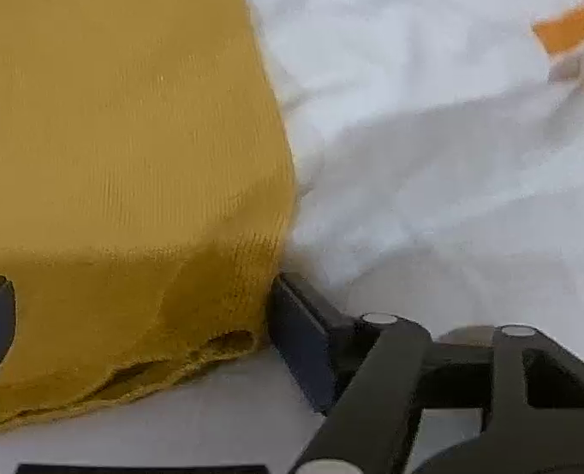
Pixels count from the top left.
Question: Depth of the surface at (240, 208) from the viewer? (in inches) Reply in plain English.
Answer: That's 7.3 inches.

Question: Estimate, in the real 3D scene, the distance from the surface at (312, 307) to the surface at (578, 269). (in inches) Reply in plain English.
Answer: Around 2.3 inches, point to point.

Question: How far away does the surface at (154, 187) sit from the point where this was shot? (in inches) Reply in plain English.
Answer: 7.9 inches or so.

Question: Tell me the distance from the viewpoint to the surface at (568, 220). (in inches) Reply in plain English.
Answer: Somewhere near 5.3 inches.

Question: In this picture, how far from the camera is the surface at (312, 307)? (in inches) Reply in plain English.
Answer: It's about 4.8 inches away.

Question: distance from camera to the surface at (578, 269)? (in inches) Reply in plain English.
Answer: The depth is 5.0 inches.

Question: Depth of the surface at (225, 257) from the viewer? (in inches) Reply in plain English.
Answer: The camera is 7.0 inches from the surface at (225, 257).

